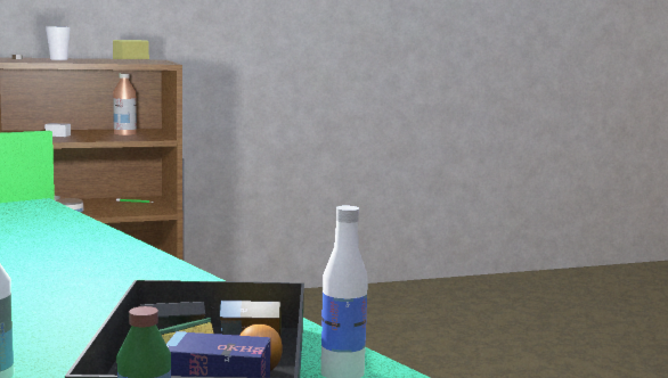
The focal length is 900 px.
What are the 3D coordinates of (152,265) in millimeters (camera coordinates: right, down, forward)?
(-350, 148, 1731)

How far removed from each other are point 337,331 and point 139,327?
320mm

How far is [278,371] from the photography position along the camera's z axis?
122.1cm

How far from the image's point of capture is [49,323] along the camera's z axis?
4.575 ft

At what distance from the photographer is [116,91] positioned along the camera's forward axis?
2733 mm

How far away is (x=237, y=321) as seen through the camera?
130.0 cm

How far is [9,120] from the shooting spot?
2773mm

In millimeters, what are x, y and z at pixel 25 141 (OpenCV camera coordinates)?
(-778, -119, 2272)

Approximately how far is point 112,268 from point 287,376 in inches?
24.65

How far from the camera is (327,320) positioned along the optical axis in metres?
1.20

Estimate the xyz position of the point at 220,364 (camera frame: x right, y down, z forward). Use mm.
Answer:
(-136, 211, 1074)

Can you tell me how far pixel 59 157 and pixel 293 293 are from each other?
66.33 inches

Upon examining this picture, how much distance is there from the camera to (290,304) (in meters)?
1.39

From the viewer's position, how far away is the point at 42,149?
7.553 feet

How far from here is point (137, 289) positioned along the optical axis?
1380mm

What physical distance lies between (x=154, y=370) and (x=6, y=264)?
87.7 cm
